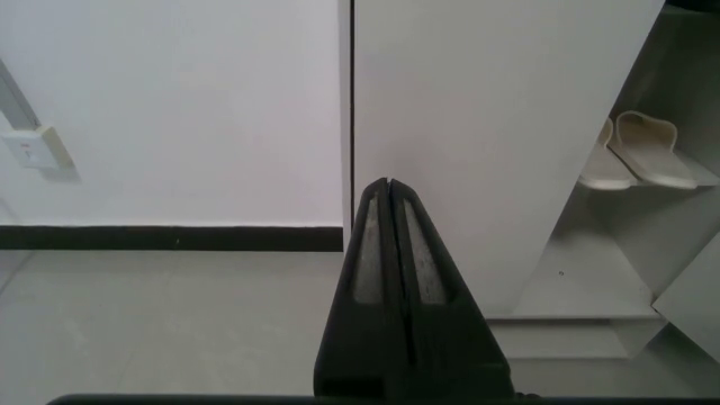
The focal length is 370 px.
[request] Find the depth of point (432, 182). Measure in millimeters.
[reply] 331 mm from the camera.
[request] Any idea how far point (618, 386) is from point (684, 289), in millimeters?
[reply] Approximately 190 mm.
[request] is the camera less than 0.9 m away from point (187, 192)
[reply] yep
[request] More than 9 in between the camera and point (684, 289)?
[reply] yep
